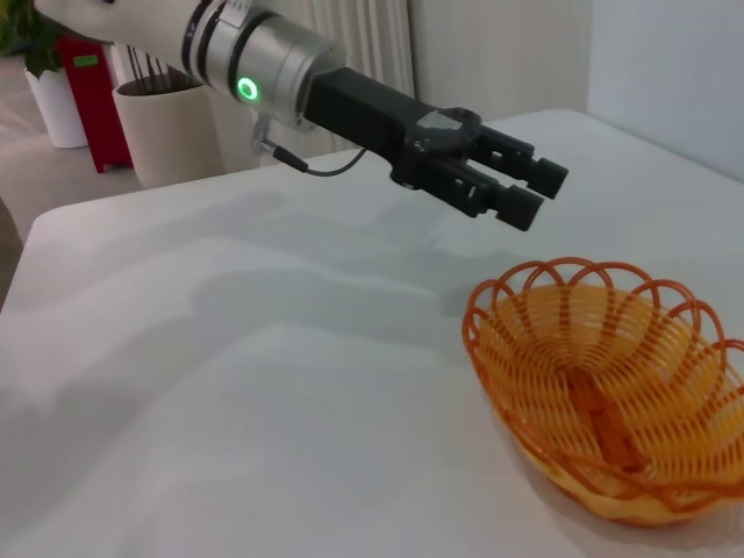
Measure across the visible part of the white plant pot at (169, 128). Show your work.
Real size ~ 26.4 cm
Opposite edges: (127, 140), (213, 119)
Size in the image = sqrt((213 - 127)**2 + (140 - 119)**2) = 89 px
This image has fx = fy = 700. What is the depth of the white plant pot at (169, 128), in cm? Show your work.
Depth = focal length * real size / size in the image = 700 * 26.4 / 89 = 207.6 cm
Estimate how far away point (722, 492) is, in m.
0.266
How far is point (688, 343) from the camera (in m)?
0.375
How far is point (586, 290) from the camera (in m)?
0.418
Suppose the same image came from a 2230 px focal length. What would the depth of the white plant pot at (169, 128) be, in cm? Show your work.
Depth = focal length * real size / size in the image = 2230 * 26.4 / 89 = 661.5 cm
